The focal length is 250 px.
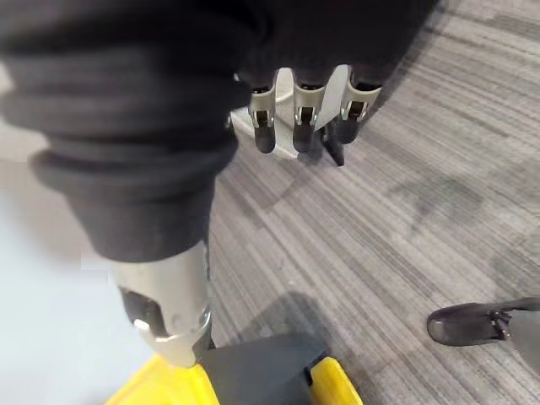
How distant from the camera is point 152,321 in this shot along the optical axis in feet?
0.21

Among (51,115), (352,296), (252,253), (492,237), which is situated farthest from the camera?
(252,253)

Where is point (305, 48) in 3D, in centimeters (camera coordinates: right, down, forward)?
(1.0, -3.8, 6.0)

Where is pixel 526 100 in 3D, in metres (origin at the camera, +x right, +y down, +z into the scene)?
(0.533, -0.220, 0.507)

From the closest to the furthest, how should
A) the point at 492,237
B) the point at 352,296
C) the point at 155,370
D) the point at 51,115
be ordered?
the point at 51,115, the point at 155,370, the point at 492,237, the point at 352,296

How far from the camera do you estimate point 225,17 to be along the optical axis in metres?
0.04

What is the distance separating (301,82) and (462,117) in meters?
0.64

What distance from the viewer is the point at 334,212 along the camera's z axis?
67.8 cm

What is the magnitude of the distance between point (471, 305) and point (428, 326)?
0.282 ft

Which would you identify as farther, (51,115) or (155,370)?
(155,370)

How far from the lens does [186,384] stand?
28.3cm

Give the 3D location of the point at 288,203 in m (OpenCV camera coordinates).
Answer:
(0.078, -0.020, 0.766)

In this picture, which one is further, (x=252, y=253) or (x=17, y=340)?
(x=252, y=253)

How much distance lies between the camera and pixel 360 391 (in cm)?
54.8

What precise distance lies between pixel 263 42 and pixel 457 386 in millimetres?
654

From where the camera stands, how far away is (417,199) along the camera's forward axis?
1.893ft

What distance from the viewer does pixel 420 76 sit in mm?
637

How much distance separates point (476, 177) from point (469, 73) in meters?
0.25

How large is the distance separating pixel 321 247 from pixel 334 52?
643mm

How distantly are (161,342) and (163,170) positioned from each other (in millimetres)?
53

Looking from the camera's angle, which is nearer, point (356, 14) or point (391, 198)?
point (356, 14)

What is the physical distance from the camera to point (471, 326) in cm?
46.2

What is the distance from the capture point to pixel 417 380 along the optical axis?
0.50m
